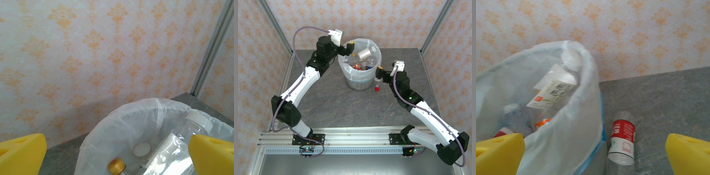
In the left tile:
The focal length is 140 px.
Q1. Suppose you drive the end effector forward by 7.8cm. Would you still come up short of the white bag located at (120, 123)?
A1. Yes

